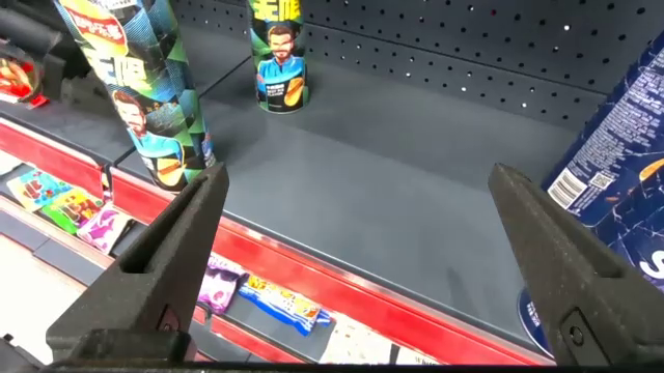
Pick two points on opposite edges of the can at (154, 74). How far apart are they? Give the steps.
Real size: about 6.1 cm
Endpoints: (112, 98), (185, 57)
Size in pixels = sqrt((185 - 112)^2 + (98 - 57)^2) = 84 px
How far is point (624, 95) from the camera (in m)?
0.25
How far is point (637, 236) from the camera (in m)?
0.18
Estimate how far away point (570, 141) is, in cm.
40.4
